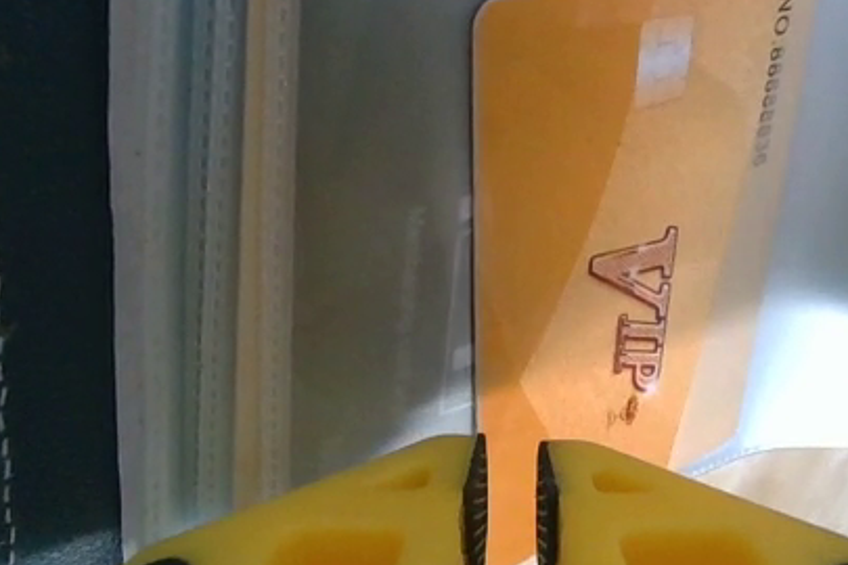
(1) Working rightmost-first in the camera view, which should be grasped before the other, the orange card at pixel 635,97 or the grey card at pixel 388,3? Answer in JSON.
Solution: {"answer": "the orange card"}
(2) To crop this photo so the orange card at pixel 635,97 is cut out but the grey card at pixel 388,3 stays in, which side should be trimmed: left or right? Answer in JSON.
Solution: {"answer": "right"}
